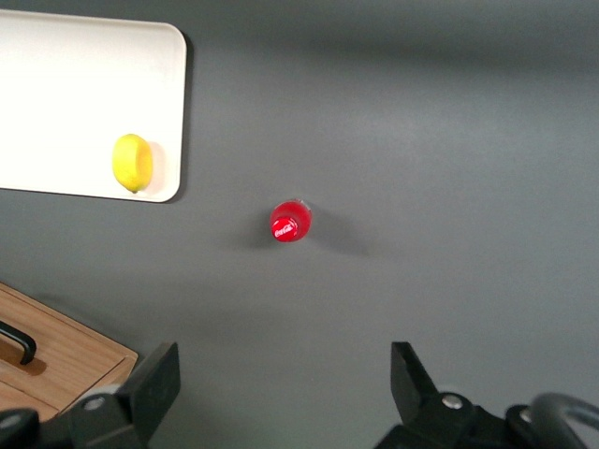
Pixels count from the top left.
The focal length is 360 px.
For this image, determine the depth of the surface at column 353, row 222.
about 56.2 centimeters
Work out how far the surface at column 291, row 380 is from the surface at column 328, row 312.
about 13.2 centimeters
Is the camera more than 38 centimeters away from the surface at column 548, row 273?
yep
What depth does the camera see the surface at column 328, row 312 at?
about 58.1 centimeters
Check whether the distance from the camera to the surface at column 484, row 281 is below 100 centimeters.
yep
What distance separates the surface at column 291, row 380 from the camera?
about 59.7 centimeters
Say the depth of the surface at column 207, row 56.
about 54.1 centimeters
